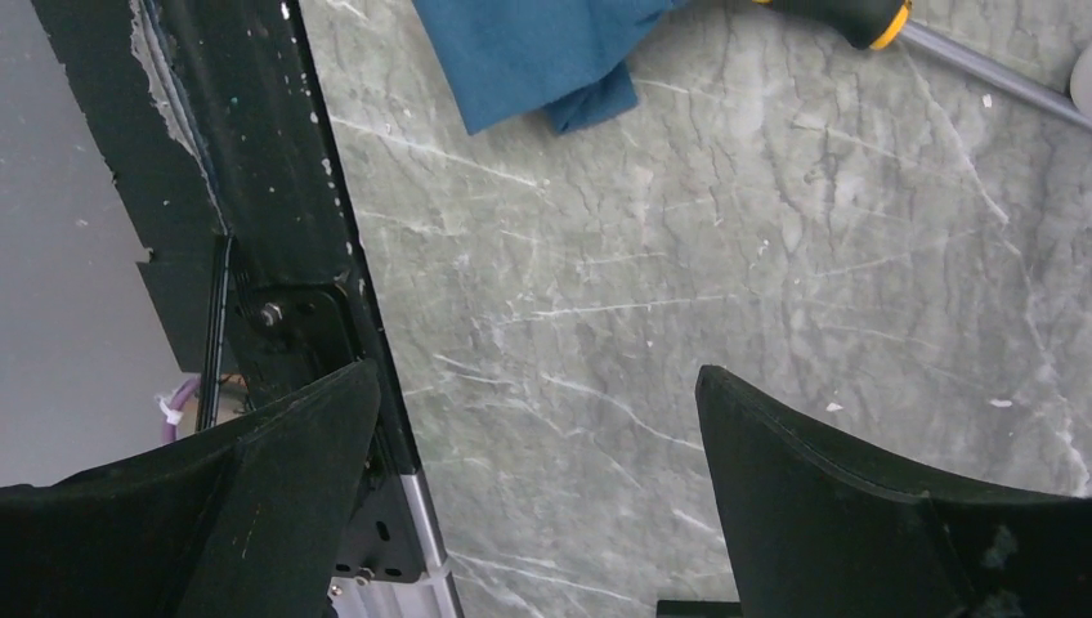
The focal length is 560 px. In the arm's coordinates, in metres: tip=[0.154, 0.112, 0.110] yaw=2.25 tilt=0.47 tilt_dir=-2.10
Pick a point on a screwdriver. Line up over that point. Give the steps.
Screwdriver: pixel (862, 31)
Where the gripper would land: (587, 249)
Gap right in the picture ~ 0.090 m
Gap up in the picture ~ 0.085 m
Picture right, in the arm's axes = (cos(yaw), sin(yaw)) = (cos(2.25), sin(2.25)) = (-0.628, 0.778)
Picture up, in the arm's axes = (-sin(yaw), cos(yaw)) = (-0.778, -0.628)
Move = gap right * picture right + gap up * picture up = 0.090 * (-0.628, 0.778) + 0.085 * (-0.778, -0.628) = (-0.123, 0.017) m
Goal = tip + move = (0.154, 0.112) + (-0.123, 0.017) = (0.031, 0.129) m
Distance to move = sqrt((-0.123)**2 + 0.017**2) = 0.124 m
Lined up before the move (within 0.02 m)? 0.124 >= 0.02, so no
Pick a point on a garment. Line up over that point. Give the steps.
Garment: pixel (532, 54)
Where the gripper would land: (587, 249)
Gap right in the picture ~ -0.014 m
Gap up in the picture ~ 0.078 m
Picture right, in the arm's axes = (cos(yaw), sin(yaw)) = (cos(2.25), sin(2.25)) = (-0.628, 0.778)
Picture up, in the arm's axes = (-sin(yaw), cos(yaw)) = (-0.778, -0.628)
Move = gap right * picture right + gap up * picture up = -0.014 * (-0.628, 0.778) + 0.078 * (-0.778, -0.628) = (-0.052, -0.060) m
Goal = tip + move = (0.154, 0.112) + (-0.052, -0.060) = (0.102, 0.052) m
Distance to move = sqrt((-0.052)**2 + (-0.060)**2) = 0.079 m
Lined up before the move (within 0.02 m)? 0.079 >= 0.02, so no
